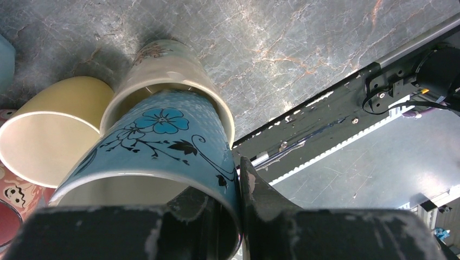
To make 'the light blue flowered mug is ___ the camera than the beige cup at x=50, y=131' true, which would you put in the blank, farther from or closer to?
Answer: closer to
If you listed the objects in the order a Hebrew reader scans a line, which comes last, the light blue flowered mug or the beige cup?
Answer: the beige cup
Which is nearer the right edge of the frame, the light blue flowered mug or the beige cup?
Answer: the light blue flowered mug
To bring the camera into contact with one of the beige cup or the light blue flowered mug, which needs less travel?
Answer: the light blue flowered mug
